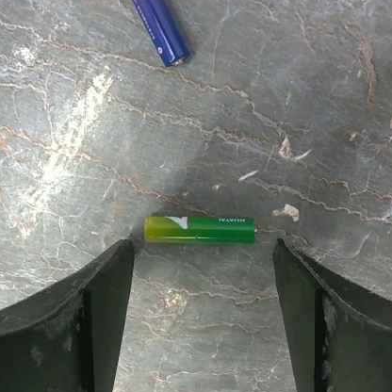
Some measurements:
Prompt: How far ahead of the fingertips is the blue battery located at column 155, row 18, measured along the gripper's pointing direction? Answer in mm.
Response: roughly 46 millimeters

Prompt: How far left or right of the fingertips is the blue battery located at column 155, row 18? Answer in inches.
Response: left: 0.6 inches

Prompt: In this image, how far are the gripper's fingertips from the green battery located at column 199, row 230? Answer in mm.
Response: roughly 9 millimeters

